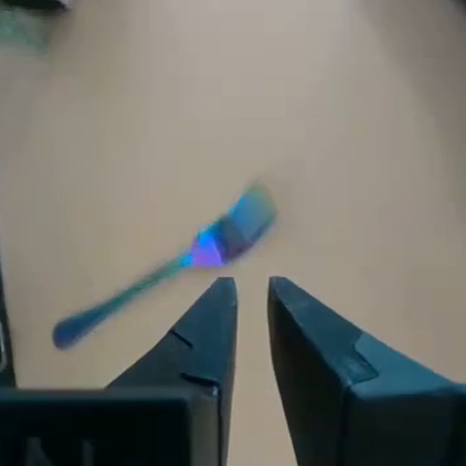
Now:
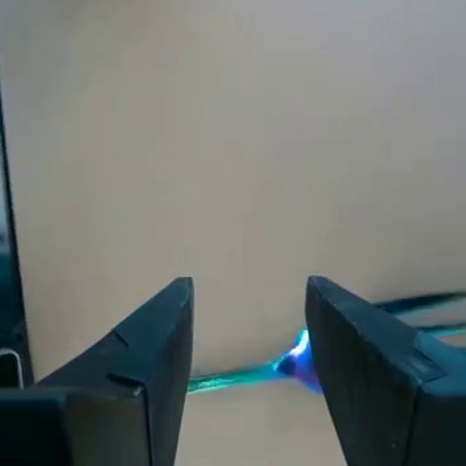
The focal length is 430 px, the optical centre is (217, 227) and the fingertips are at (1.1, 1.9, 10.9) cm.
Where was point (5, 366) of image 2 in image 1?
out of view
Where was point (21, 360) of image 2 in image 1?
[2, 325]
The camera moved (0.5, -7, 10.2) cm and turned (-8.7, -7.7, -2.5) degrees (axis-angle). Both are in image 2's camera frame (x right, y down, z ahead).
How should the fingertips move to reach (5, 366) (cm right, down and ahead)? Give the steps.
Same point in image 1: out of view, so can't triangulate
Depth by eye ≈ 28.0 cm
Right of the camera ≈ -13.9 cm
Down from the camera ≈ 9.2 cm
From the fingertips = (right, down, depth) − fingertips = (-13.9, 9.2, 28.0) − (1.1, 1.9, 10.9) = (-15.0, 7.3, 17.1) cm
Between the fingers? no
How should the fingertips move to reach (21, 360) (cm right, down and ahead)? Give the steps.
Same point in image 1: (2, 325)
Lens distortion: small
Without the rotation = (2, 325) rotated by (8.7, 7.7, 2.5) degrees = (71, 247)
Parallax in y = 247 − 360 = -113 px
Pixels from centre = 247 − 227 = 20 px
Depth = (focal length × move down − pixels from centre × move ahead) / parallax = (430 × (-7) − 20 × 10.2) / (-113) = (-3010 − 204) / (-113) = -3214 / (-113) = 28.4 cm
Right of the camera = (x − centre x) × depth / focal length = (21 − 217) × 28.4 / 430 = -12.9 cm
Down from the camera = (y − centre y) × depth / focal length = (360 − 227) × 28.4 / 430 = 8.8 cm
From the fingertips = (right, down, depth) − fingertips = (-12.9, 8.8, 28.4) − (1.1, 1.9, 10.9) = (-14.0, 6.9, 17.5) cm
Between the fingers? no
